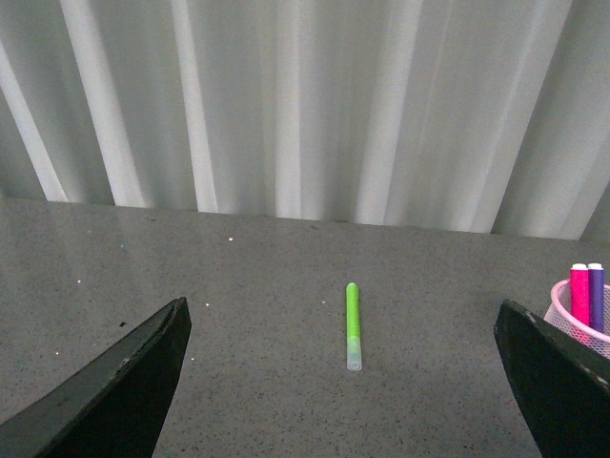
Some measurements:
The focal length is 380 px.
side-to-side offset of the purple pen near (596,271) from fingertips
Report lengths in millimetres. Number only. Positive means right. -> 290
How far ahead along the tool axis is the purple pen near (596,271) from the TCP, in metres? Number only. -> 0.238
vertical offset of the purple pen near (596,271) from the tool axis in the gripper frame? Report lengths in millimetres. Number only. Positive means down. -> 156
